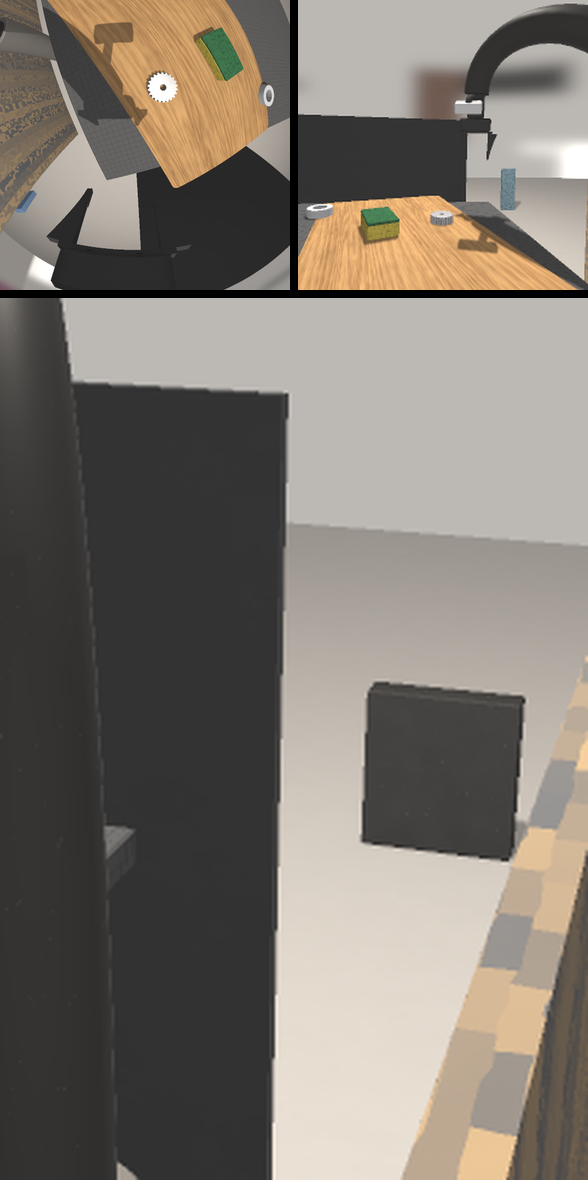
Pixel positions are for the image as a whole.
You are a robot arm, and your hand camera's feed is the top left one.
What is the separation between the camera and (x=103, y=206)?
1.227m

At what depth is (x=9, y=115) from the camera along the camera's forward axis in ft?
1.046

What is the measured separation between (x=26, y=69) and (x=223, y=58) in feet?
2.600

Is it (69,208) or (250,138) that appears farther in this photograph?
(69,208)

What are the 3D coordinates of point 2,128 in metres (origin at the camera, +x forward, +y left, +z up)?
(0.279, 0.487, 0.059)

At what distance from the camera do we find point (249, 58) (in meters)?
0.208

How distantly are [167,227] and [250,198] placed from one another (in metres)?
0.610

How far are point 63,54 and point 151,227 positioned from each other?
639 millimetres

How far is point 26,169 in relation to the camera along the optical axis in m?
0.367

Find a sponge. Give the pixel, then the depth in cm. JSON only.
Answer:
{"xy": [220, 54], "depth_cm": 17.9}

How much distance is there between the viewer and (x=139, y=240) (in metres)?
1.607

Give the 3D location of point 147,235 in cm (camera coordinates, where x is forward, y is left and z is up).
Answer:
(47.1, -1.8, -37.0)

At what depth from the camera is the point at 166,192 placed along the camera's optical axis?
669 mm

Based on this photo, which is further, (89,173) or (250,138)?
(89,173)

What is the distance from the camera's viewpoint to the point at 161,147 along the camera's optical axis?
0.914ft

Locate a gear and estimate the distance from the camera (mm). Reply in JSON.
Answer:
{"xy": [155, 87], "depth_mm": 212}

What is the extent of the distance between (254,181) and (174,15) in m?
0.742

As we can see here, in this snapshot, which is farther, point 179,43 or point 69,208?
point 69,208

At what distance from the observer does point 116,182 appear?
43.52 inches
